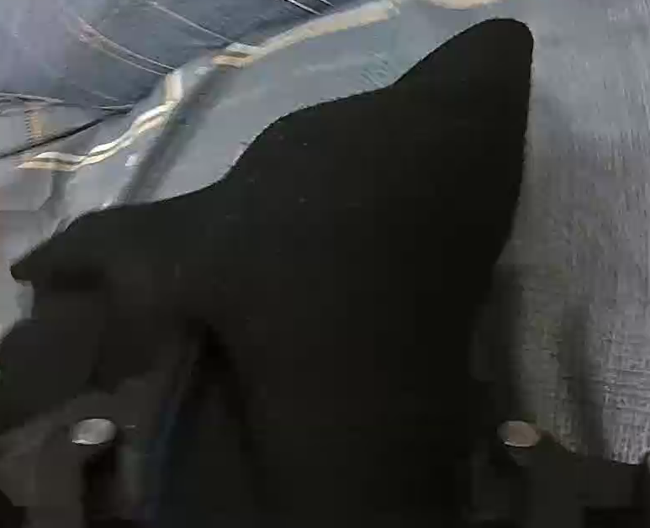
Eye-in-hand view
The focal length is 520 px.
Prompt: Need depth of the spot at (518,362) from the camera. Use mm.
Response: 155 mm.

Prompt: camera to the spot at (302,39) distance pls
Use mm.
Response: 314 mm.

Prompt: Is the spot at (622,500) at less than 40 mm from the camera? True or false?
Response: False.

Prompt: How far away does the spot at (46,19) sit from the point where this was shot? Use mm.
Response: 377 mm.

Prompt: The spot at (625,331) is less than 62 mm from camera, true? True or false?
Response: False.

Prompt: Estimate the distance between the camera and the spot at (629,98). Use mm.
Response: 155 mm.

